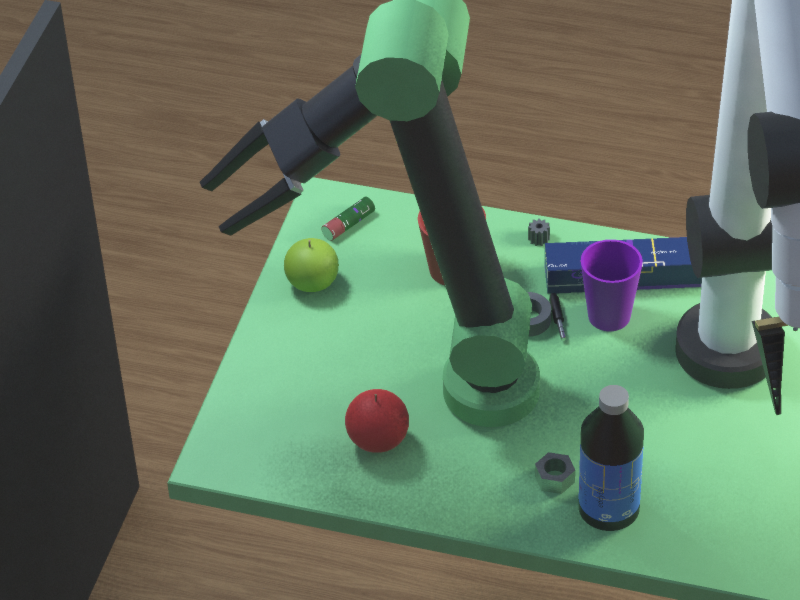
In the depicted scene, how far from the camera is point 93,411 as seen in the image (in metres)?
3.36

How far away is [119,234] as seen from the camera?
156.97 inches

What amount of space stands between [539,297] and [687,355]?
0.19 meters

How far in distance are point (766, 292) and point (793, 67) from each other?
0.65 metres

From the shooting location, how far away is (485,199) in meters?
4.02

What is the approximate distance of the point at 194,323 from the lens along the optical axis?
12.609 feet

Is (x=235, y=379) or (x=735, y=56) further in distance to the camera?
(x=235, y=379)

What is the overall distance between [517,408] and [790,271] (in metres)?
0.49

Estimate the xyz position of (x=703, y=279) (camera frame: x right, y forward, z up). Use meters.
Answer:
(0.333, 2.737, 0.023)

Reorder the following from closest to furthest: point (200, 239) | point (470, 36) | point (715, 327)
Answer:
point (715, 327), point (200, 239), point (470, 36)

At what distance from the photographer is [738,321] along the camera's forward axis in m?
2.74

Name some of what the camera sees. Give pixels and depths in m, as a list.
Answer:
- plug (557, 314): 2.860 m
- nut (555, 465): 2.705 m

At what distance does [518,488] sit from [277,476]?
0.26 m

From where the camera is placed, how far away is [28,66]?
2913 mm

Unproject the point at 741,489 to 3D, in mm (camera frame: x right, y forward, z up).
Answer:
(368, 2685, -204)

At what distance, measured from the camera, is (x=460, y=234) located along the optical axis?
258.0cm

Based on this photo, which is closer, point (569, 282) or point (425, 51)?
point (425, 51)

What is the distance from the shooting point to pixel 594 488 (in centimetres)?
260.9
